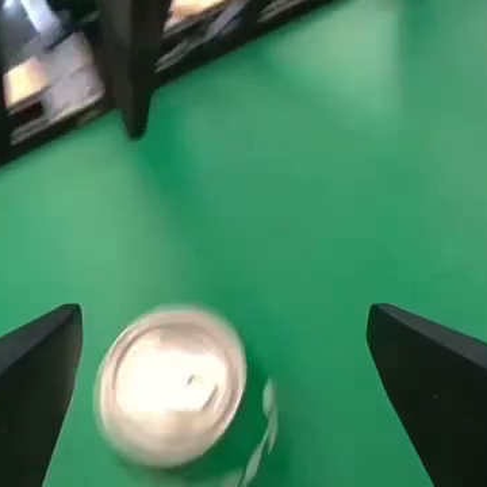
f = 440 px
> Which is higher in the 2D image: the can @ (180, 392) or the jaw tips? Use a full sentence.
In the 2D image, the jaw tips appear higher than the can @ (180, 392).
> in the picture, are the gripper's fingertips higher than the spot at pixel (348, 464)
Yes.
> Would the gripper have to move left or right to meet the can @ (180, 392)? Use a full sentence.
Aligning the TCP with the can @ (180, 392) requires a shift to the left.
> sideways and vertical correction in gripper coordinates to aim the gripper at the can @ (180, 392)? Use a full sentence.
The sideways and vertical offset from the gripper's axis to the can @ (180, 392) is 1.2 cm left and 3.7 cm down.
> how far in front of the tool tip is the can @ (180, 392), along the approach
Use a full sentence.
The forward offset of the can @ (180, 392) from the gripper's fingertips along the approach axis is 2.0 cm.
